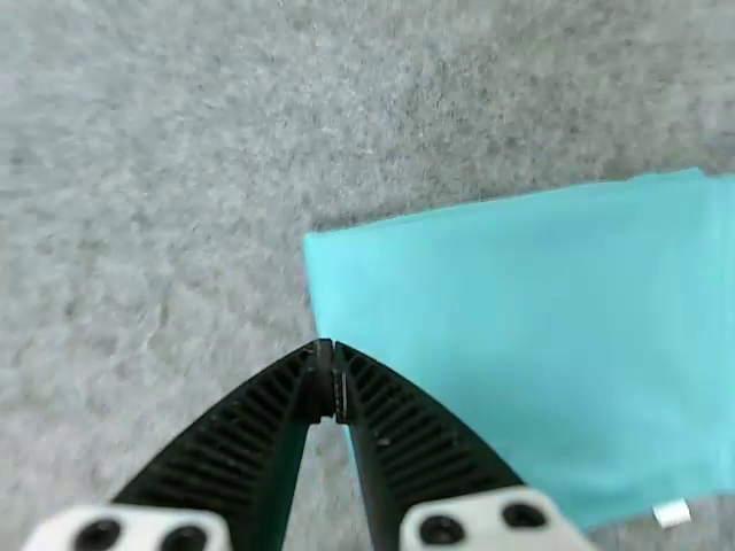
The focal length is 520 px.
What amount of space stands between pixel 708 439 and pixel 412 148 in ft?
0.534

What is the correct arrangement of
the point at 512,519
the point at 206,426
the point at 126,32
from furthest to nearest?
1. the point at 126,32
2. the point at 206,426
3. the point at 512,519

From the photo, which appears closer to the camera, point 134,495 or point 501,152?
point 134,495

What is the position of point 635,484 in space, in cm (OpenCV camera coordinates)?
(11.0, 8.3, 20.4)

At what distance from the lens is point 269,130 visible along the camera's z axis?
7.98 inches

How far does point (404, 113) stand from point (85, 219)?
134mm

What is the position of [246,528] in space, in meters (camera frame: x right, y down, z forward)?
(-0.015, 0.037, 0.075)

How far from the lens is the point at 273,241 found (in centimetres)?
21.4

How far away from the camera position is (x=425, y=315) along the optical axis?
198 mm

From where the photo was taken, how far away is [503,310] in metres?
0.199

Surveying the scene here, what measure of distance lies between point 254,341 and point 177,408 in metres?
0.042

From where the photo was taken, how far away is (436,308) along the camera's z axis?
198 millimetres

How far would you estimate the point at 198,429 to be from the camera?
0.312 feet

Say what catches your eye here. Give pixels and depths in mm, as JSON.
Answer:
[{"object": "teal shirt", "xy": [517, 344], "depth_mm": 200}]

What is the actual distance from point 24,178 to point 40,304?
5.1 centimetres

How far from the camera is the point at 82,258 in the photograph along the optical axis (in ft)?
0.698

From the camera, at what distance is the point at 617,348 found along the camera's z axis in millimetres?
202

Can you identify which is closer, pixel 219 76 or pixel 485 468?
pixel 485 468
